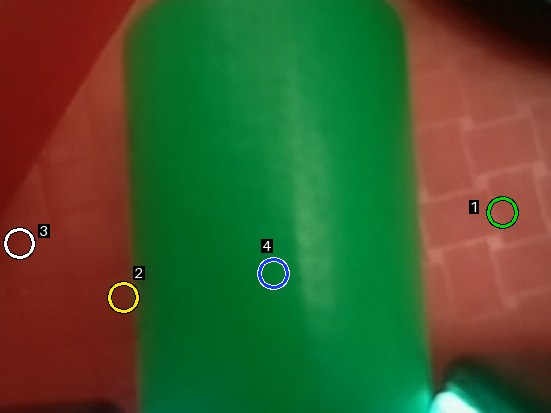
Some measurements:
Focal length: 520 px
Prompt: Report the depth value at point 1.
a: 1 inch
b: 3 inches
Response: b

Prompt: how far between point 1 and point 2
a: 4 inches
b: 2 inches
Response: b

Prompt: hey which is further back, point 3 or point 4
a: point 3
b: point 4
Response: a

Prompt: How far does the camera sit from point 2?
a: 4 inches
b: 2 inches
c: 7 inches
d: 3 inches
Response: d

